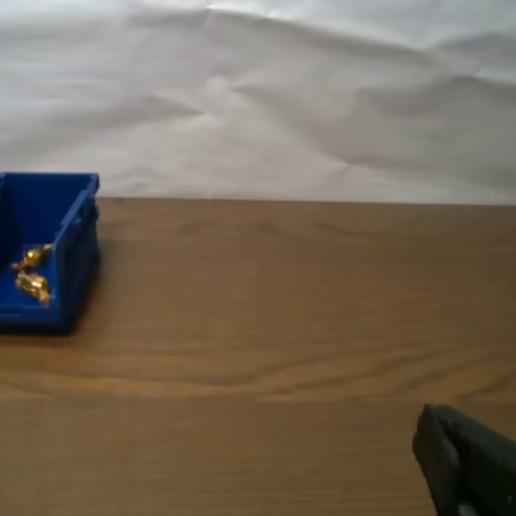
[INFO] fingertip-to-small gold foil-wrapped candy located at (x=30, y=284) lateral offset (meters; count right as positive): -0.159
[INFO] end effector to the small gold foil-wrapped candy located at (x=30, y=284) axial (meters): 0.284
